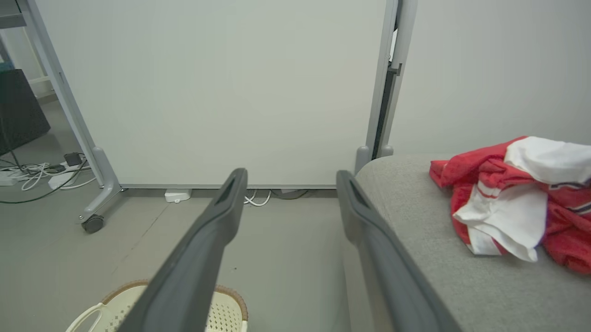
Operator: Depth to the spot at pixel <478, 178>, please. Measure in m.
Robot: ~0.284 m
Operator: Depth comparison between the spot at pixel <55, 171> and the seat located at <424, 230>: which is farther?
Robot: The spot at pixel <55, 171>
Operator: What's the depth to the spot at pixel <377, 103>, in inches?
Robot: ~26.7 in
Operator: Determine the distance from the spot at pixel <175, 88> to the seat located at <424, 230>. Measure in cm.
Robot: ~72.6 cm
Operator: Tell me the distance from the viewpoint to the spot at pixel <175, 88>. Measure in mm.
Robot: ~675 mm
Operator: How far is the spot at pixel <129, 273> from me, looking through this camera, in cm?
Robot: ~62.6 cm
